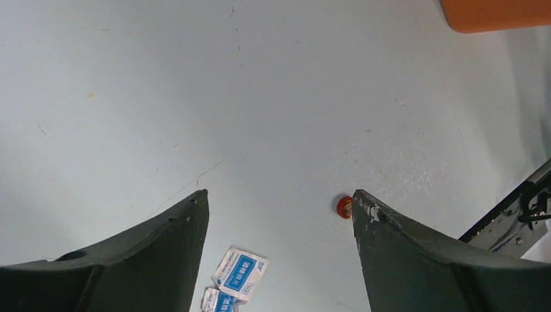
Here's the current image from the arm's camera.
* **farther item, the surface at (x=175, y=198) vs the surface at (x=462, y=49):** the surface at (x=462, y=49)
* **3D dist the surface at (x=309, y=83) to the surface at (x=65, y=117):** 8.3 inches
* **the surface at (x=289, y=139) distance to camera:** 12.4 inches
